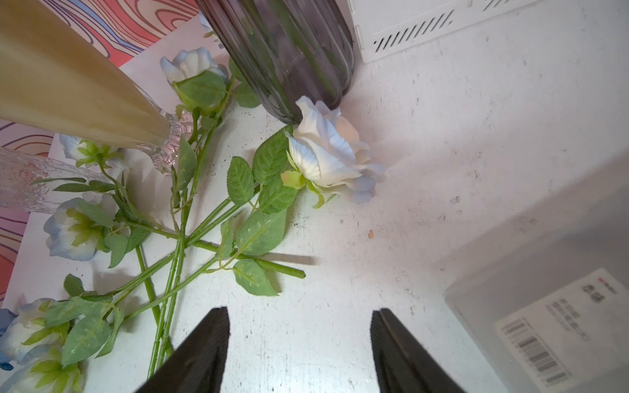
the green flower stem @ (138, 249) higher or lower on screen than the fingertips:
higher
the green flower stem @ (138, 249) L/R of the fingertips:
left
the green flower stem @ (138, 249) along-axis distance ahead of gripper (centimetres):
17.9
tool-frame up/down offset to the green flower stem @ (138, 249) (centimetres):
down 11.1
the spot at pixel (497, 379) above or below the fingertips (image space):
below
